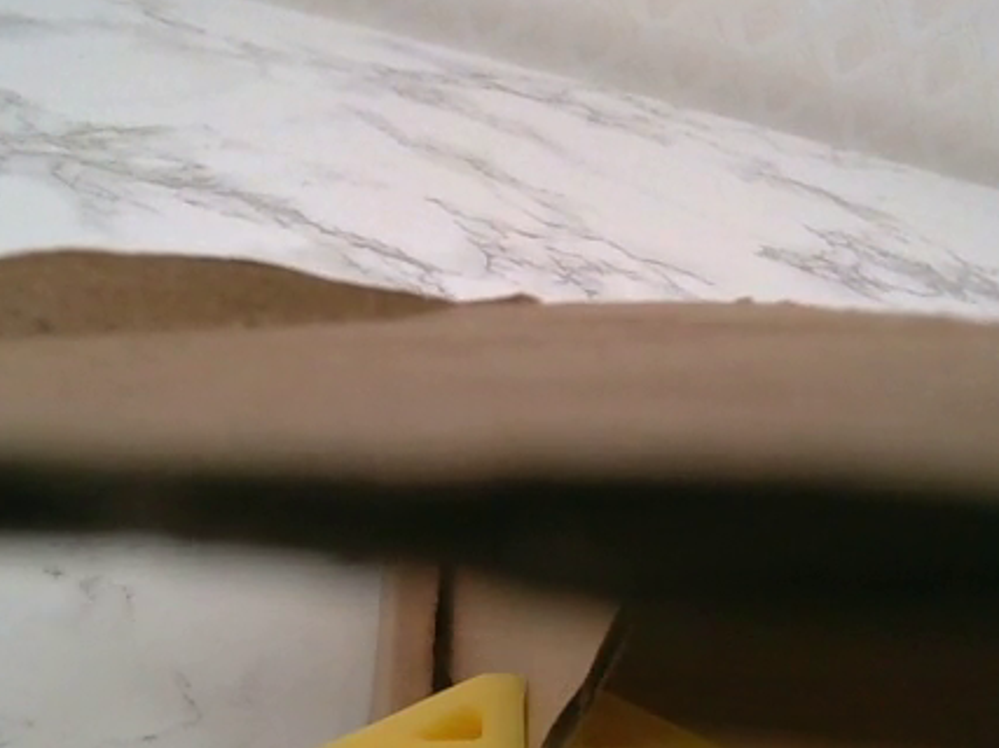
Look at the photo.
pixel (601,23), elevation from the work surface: 0.025 m
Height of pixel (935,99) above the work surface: 0.035 m
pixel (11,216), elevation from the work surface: 0.000 m
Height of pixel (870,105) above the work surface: 0.021 m
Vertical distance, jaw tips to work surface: 0.092 m
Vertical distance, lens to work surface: 0.174 m
